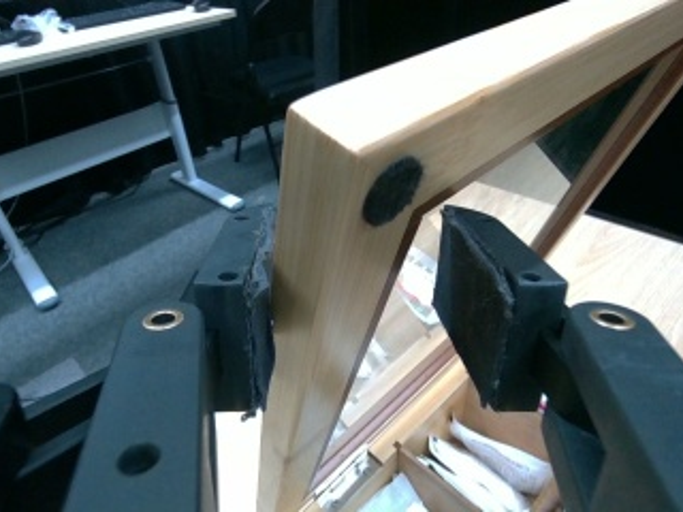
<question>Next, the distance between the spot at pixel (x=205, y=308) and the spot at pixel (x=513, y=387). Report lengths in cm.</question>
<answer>about 5.6 centimetres</answer>
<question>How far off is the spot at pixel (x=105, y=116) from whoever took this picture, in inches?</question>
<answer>about 74.1 inches</answer>
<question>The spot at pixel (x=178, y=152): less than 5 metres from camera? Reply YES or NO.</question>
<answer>YES</answer>
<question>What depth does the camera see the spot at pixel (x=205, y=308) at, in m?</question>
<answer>about 0.079 metres</answer>
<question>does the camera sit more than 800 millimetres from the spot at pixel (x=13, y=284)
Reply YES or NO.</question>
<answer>YES</answer>
